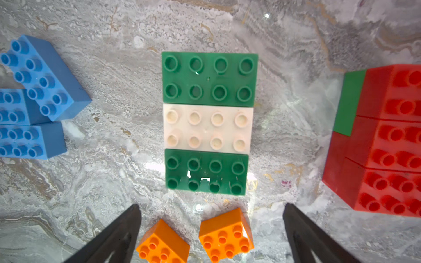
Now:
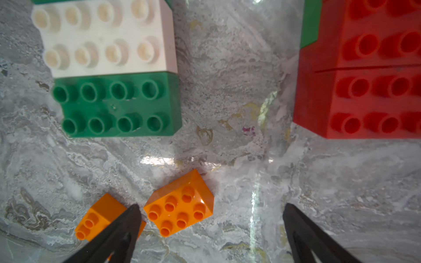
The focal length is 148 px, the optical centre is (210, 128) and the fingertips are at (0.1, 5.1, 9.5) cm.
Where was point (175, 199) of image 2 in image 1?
[227, 234]
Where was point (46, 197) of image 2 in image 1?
[107, 217]
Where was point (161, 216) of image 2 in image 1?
[213, 245]
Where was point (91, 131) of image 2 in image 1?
[188, 188]
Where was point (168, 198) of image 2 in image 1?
[220, 232]
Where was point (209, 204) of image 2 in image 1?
[251, 239]
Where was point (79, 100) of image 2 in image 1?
[185, 168]
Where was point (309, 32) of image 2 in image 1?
[342, 126]
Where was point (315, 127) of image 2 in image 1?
[342, 195]
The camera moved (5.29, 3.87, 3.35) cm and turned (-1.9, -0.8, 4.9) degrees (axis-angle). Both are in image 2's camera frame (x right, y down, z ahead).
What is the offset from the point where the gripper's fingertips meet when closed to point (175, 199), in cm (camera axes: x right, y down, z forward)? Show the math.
In image 1: (227, 234)
Lens distortion: small
With the camera's turn undone = (227, 234) rotated by (1.9, 0.8, -4.9) degrees = (237, 225)
Disparity in x = 237 − 175 = 62 px
Pixels from centre = 237 − 210 = 27 px
Depth = (focal length × move right − pixels from centre × move ahead) / disparity = (148 × 5.29 − 27 × 3.35) / 62 = (782.92 − 90.45) / 62 = 692.47 / 62 = 11.2 cm
Right of the camera ≈ -2.6 cm
Down from the camera ≈ 5.0 cm
From the fingertips = (right, down, depth) − fingertips = (-2.6, 5.0, 11.2) − (0.1, 5.1, 9.5) = (-2.7, -0.1, 1.7) cm
Between the fingers? no
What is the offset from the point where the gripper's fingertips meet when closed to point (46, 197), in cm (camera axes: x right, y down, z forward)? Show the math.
In image 1: (107, 217)
Lens distortion: small
With the camera's turn undone = (107, 217) rotated by (1.9, 0.8, -4.9) degrees = (120, 218)
Disparity in x = 120 − 46 = 74 px
Pixels from centre = 120 − 210 = -90 px
Depth = (focal length × move right − pixels from centre × move ahead) / disparity = (148 × 5.29 − (-90) × 3.35) / 74 = (782.92 − (-301.5)) / 74 = 1084.42 / 74 = 14.7 cm
Right of the camera ≈ -16.3 cm
Down from the camera ≈ 6.3 cm
From the fingertips = (right, down, depth) − fingertips = (-16.3, 6.3, 14.7) − (0.1, 5.1, 9.5) = (-16.4, 1.2, 5.2) cm
Between the fingers? no
